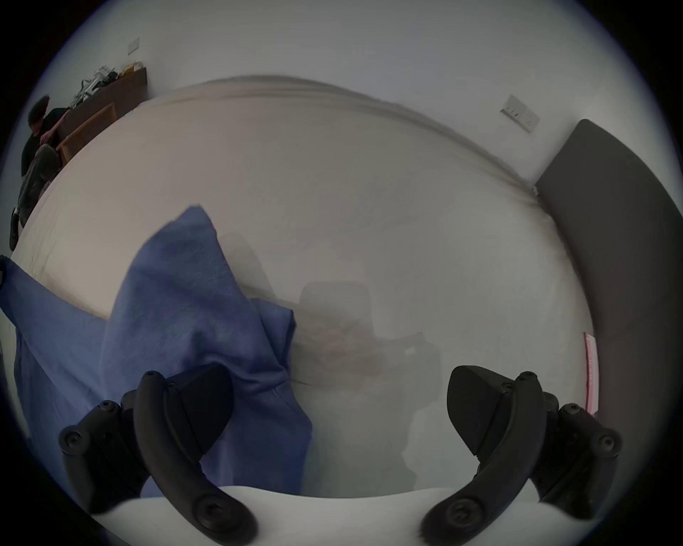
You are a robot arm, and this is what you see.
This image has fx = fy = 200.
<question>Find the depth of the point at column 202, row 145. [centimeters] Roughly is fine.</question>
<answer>23 cm.</answer>
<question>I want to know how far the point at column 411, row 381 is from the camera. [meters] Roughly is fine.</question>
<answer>0.13 m.</answer>
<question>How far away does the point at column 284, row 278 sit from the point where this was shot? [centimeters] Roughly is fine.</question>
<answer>15 cm.</answer>
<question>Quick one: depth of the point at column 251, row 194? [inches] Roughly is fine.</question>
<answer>7 in.</answer>
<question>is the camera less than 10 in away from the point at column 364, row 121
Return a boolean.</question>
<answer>False</answer>
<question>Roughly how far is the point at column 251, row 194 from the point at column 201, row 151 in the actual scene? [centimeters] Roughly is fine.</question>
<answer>16 cm.</answer>
